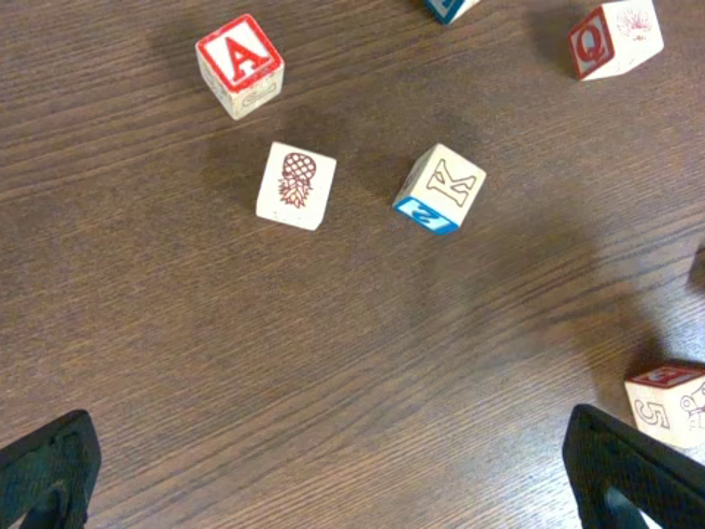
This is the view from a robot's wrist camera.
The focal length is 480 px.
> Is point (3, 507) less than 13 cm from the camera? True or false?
True
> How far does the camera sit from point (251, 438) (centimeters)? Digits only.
23.2
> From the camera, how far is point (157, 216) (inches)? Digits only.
9.2
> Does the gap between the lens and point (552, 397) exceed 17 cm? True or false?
True
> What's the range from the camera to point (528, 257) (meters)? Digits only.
0.270
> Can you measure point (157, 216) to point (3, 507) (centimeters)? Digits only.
18.3
